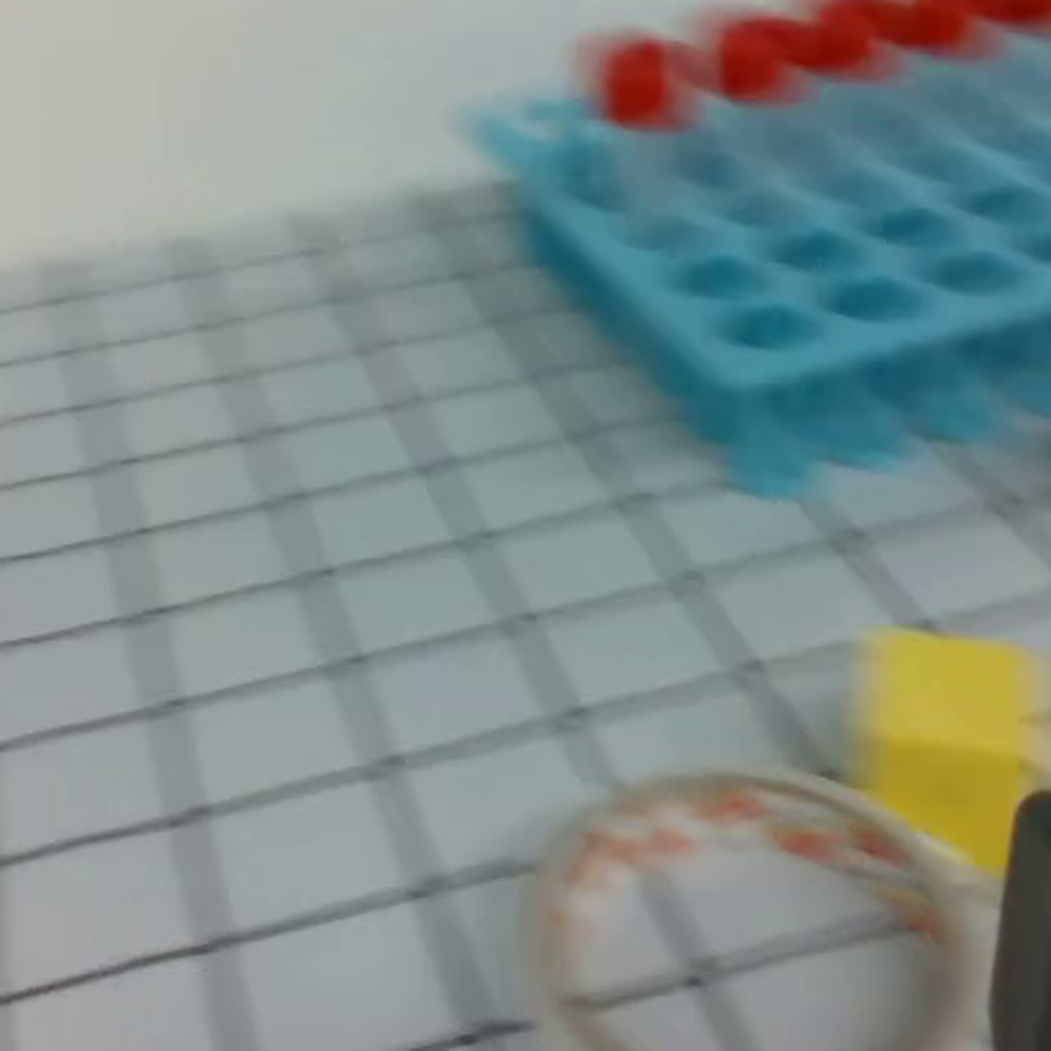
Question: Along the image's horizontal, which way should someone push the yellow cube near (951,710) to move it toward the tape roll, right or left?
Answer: Left

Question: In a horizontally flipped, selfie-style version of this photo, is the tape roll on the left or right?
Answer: Left

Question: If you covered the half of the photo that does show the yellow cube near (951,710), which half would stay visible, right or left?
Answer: Left

